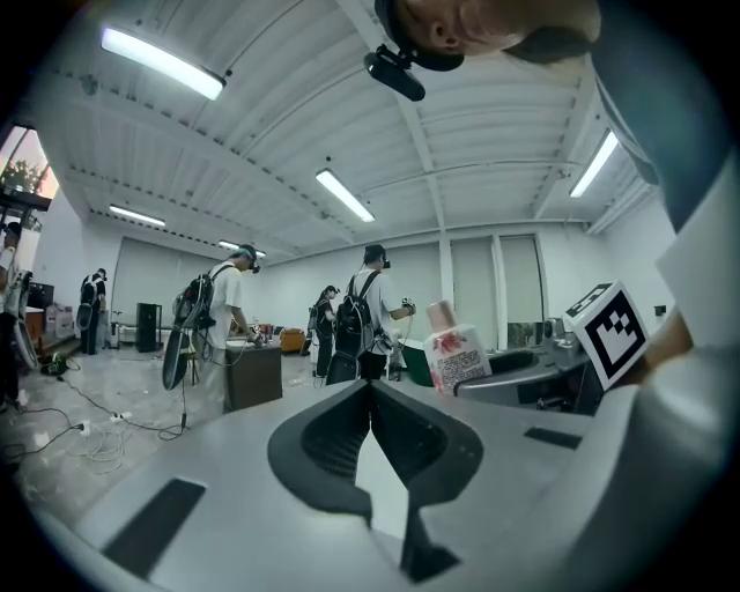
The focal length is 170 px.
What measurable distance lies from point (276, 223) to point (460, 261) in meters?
3.880

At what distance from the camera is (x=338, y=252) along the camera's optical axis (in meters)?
4.355

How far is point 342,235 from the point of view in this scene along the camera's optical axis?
138.96 inches

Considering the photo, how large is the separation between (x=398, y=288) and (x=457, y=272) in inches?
49.04

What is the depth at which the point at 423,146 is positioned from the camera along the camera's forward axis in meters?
1.454

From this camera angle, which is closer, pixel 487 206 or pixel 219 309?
pixel 219 309

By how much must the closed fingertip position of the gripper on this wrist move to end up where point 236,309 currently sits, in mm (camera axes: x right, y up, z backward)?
(-963, -48, -974)

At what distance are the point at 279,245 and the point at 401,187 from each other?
341.2 cm

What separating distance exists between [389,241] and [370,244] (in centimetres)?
46.7

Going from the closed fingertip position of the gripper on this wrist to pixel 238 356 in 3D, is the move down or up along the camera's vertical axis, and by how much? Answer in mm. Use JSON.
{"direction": "down", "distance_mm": 420}

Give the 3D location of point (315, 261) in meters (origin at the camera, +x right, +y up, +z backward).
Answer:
(-1.488, 0.923, -4.658)

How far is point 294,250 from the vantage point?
460.4 cm

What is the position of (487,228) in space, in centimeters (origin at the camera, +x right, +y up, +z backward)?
(229.0, 129.9, -289.0)

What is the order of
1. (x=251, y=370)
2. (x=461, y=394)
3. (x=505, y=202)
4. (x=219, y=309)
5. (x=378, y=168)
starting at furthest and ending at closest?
(x=505, y=202)
(x=378, y=168)
(x=251, y=370)
(x=219, y=309)
(x=461, y=394)

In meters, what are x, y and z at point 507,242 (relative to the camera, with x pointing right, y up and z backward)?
(2.707, 1.044, -2.834)

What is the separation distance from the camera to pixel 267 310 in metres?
5.321

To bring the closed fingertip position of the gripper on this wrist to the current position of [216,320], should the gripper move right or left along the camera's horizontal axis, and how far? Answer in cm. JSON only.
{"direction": "left", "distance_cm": 108.0}

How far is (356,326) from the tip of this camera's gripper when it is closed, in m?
1.093

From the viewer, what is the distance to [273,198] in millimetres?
2465

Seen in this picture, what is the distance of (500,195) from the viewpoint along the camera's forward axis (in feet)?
7.072

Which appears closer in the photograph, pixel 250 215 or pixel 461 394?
pixel 461 394

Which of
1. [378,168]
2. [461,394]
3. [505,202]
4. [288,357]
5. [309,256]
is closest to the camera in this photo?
[461,394]

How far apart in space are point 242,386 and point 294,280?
13.651 feet

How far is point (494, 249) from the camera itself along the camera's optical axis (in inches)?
112.44

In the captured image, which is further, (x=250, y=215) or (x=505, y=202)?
(x=250, y=215)

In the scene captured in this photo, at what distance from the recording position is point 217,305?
0.999m

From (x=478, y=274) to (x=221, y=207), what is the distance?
16.477ft
